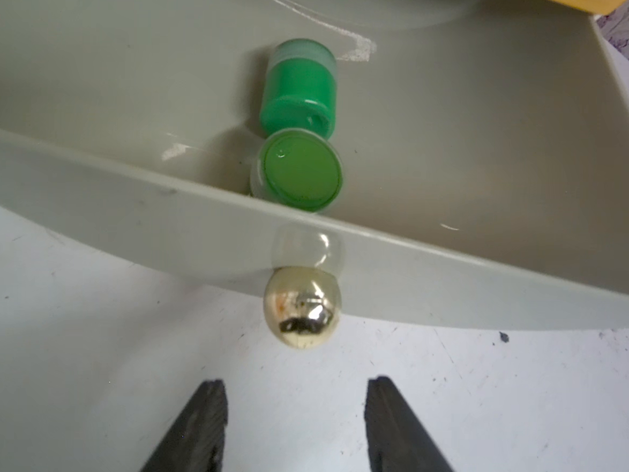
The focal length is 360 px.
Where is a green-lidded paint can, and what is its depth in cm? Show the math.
Pixel: (300, 93)
Edges: (264, 85), (336, 89)
Size in the image = √((336 − 264)² + (89 − 85)²) = 72 px
Real size ≈ 3.1 cm
Depth = focal length × real size / size in the image = 360 × 3.1 / 72 = 15.5 cm
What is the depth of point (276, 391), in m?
0.15
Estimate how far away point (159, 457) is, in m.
0.07
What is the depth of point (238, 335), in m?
0.15
